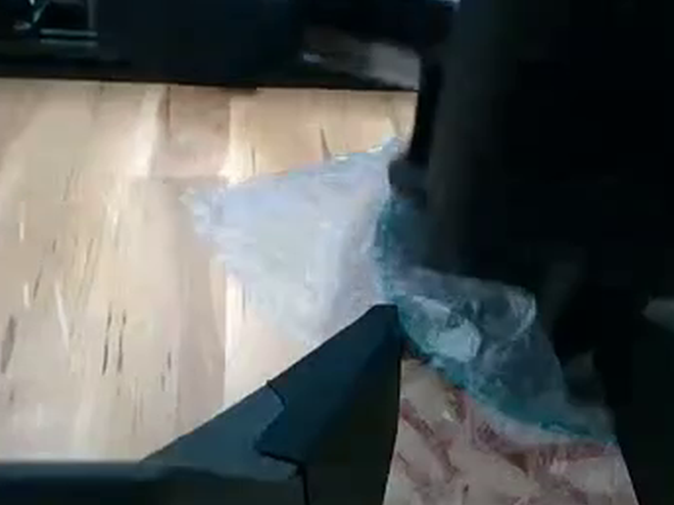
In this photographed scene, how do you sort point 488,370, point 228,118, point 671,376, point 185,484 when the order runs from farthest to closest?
point 228,118
point 488,370
point 671,376
point 185,484

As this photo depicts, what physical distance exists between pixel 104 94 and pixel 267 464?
11.52 inches

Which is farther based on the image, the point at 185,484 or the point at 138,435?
the point at 138,435

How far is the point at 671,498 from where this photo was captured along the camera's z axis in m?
0.076

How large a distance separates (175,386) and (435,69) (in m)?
0.138

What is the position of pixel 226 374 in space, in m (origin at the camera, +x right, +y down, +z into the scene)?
(-0.032, 0.037, 0.204)

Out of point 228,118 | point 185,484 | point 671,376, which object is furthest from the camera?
point 228,118

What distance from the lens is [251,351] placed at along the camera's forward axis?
0.211 metres

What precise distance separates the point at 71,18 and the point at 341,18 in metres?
0.305

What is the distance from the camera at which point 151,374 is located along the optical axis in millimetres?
202

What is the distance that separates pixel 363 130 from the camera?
30.9cm

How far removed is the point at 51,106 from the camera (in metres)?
0.307

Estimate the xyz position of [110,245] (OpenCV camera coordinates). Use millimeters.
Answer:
(-79, -3, 243)

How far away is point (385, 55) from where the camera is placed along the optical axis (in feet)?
0.318

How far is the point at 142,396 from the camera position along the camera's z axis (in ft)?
0.643

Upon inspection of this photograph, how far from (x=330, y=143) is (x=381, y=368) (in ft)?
0.728

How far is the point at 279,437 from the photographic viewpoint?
65mm

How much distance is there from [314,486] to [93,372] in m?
0.156

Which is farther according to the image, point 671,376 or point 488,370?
point 488,370

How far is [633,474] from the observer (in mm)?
87

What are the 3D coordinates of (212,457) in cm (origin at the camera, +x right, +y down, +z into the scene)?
(-1.1, 1.9, 6.2)

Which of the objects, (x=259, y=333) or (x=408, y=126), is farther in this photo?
(x=408, y=126)

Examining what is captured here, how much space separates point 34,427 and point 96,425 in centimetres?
1.6
